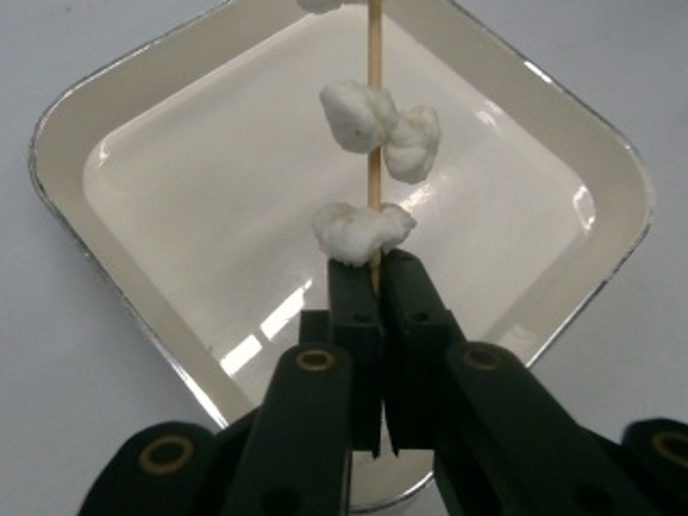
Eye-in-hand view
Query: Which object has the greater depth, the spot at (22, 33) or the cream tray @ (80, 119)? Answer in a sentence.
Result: The spot at (22, 33) lies farther out.
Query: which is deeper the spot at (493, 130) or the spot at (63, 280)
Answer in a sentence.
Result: The more distant is the spot at (493, 130).
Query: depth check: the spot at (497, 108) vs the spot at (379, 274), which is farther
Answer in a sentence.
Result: I'd go with the spot at (497, 108).
